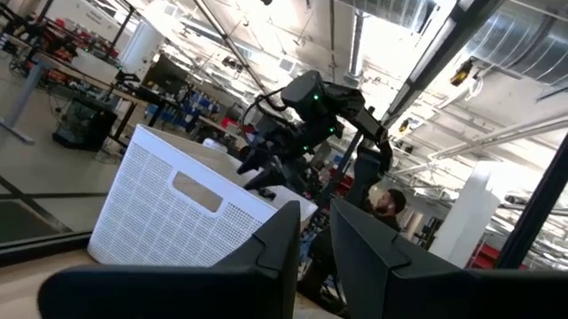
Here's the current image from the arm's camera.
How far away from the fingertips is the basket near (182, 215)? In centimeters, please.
Estimated at 34.9 centimeters.
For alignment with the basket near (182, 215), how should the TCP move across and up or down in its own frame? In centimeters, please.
Move 16.1 centimeters left and 16.0 centimeters down.
